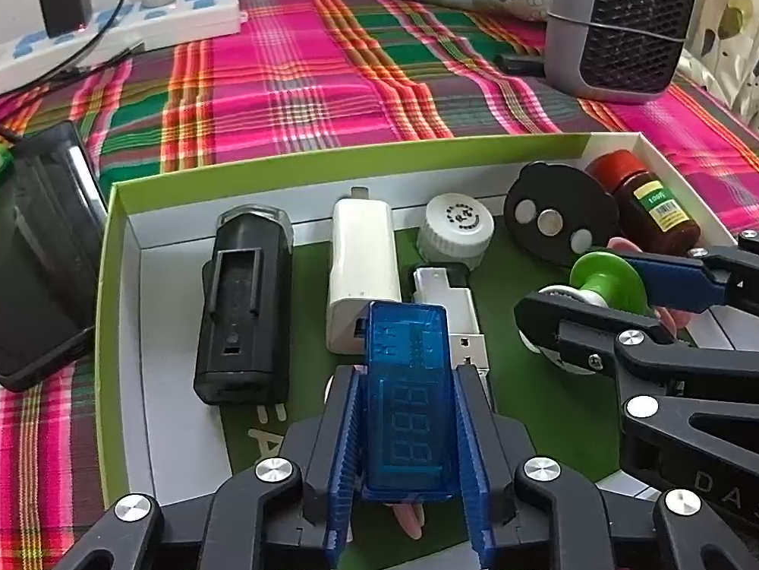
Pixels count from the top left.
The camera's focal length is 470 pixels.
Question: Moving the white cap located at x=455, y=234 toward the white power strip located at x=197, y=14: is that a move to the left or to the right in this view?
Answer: left

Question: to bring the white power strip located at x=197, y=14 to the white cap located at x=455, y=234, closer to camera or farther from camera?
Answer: closer

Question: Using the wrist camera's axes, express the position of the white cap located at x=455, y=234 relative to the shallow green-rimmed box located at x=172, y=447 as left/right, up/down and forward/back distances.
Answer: right: 0.087 m, up: 0.064 m, forward: 0.050 m

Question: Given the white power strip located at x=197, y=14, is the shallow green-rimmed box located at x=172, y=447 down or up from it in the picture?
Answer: down

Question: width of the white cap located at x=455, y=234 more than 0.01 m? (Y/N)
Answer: Y

